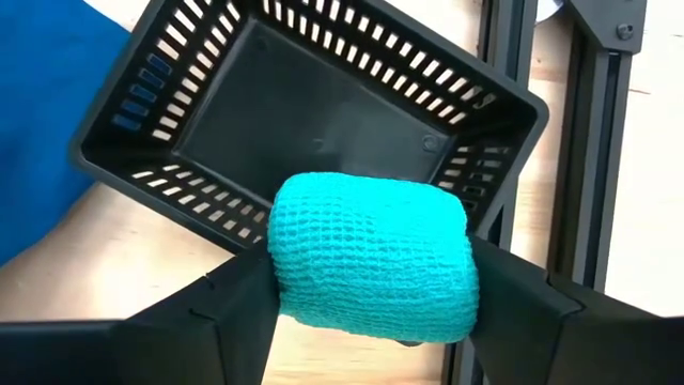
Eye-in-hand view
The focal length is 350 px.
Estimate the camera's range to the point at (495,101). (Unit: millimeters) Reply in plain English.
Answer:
The point at (495,101) lies at roughly 148 mm from the camera.
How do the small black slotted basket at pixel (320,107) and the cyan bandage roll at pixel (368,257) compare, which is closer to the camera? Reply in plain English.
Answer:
When the small black slotted basket at pixel (320,107) and the cyan bandage roll at pixel (368,257) are compared by distance to the camera, the closer is the cyan bandage roll.
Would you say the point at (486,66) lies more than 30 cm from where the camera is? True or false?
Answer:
false
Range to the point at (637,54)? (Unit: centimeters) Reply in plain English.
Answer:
Along the camera's viewing axis, the point at (637,54) is 19 cm out.
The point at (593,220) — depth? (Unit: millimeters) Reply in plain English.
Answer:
Relative to the camera, the point at (593,220) sits at a depth of 183 mm.
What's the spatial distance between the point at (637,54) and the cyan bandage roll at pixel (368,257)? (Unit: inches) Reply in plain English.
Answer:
Taking depth into account, the point at (637,54) and the cyan bandage roll at pixel (368,257) are 9 in apart.
